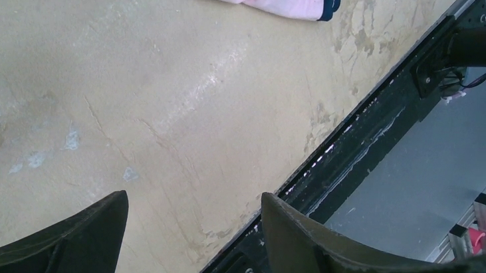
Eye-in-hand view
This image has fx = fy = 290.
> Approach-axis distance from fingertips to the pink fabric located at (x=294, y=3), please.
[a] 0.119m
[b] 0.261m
[b]
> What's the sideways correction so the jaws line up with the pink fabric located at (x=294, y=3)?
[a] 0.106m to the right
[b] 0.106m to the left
[a]
